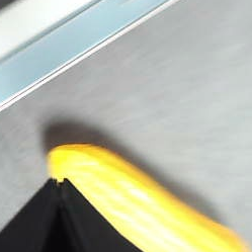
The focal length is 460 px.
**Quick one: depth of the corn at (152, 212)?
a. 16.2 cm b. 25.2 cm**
b. 25.2 cm

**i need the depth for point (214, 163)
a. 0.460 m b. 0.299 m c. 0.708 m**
b. 0.299 m

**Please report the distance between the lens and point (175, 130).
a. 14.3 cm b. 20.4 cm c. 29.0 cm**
c. 29.0 cm

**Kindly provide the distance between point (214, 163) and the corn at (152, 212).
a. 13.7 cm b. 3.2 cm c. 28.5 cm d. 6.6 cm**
d. 6.6 cm

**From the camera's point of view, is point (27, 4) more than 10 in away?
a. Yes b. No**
b. No

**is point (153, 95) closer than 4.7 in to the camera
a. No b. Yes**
a. No

